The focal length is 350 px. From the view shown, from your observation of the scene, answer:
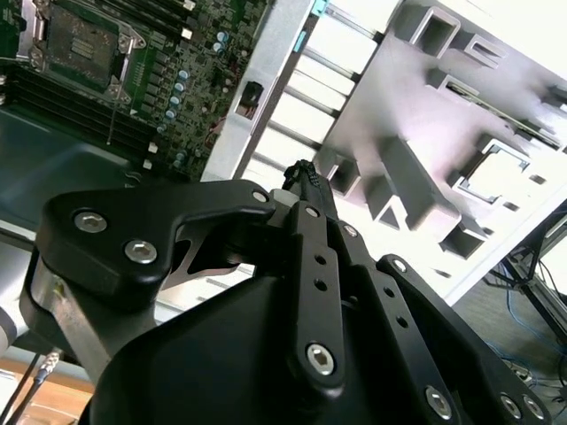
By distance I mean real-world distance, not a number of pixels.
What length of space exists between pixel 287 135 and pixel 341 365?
12.82 inches

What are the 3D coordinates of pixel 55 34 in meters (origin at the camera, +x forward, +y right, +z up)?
(0.308, -0.201, 0.155)

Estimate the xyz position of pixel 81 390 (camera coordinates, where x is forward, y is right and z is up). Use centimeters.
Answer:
(84.8, -49.0, -44.1)

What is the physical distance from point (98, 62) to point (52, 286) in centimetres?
31.0

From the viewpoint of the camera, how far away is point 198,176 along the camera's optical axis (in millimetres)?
380

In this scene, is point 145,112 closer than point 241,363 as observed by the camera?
No

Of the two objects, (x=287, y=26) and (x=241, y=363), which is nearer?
(x=241, y=363)

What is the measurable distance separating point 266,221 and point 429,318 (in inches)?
2.29

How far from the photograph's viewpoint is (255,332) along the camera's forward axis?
0.07m

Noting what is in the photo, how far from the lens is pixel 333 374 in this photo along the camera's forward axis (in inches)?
2.50

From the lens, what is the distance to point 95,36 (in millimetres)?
308

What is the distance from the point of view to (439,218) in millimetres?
249

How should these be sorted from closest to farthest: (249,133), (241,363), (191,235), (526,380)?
(241,363)
(191,235)
(249,133)
(526,380)

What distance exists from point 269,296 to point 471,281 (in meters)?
0.47

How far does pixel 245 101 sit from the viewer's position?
7.39 inches

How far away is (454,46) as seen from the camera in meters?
0.31

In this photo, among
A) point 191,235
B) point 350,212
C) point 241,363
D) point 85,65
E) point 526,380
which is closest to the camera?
point 241,363

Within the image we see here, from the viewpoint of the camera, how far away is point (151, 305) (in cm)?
7.7

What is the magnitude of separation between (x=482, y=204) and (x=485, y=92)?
0.12 meters

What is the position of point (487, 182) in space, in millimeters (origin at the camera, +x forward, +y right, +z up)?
(370, 218, 29)

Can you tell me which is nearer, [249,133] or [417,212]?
[249,133]

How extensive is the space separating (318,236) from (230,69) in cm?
25.6

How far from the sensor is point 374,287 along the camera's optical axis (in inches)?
3.77
